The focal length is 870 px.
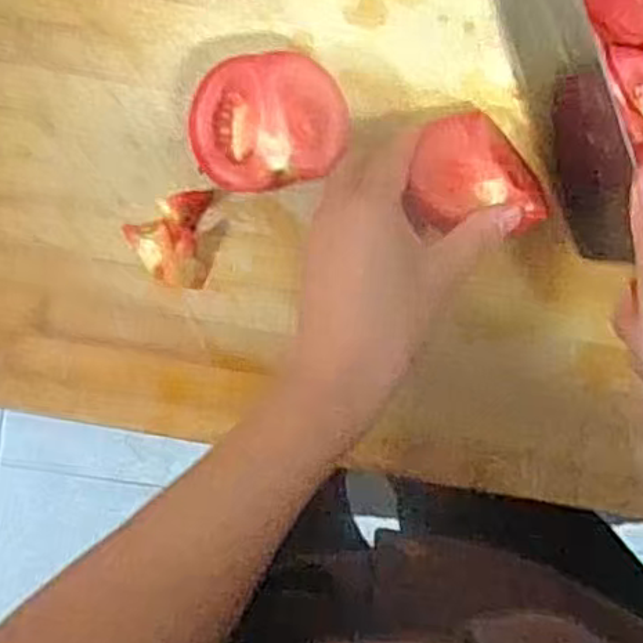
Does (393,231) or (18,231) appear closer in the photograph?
(393,231)

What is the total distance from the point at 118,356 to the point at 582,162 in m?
0.249

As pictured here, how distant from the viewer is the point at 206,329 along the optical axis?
43.7 cm

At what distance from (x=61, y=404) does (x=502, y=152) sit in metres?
0.249

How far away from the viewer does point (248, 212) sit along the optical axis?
1.399 feet

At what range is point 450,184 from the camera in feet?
1.292

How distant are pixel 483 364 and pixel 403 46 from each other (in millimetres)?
165

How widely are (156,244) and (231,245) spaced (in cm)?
3.7

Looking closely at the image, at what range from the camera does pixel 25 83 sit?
16.26 inches

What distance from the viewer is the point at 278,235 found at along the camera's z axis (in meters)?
0.429

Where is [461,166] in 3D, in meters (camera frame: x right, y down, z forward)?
(0.065, -0.072, 0.398)

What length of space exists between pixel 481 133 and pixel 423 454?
165 millimetres

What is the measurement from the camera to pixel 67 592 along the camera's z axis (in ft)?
0.959

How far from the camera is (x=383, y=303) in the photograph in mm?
355

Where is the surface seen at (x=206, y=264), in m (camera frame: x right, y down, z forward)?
(-0.057, -0.029, 0.431)

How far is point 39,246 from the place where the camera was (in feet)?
1.386

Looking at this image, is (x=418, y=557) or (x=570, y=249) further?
(x=570, y=249)

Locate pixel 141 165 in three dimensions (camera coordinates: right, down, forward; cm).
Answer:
(-8.9, -7.8, 42.4)

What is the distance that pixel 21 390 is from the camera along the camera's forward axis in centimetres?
43.3

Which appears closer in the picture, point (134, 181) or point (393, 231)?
point (393, 231)

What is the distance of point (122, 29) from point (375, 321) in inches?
7.72
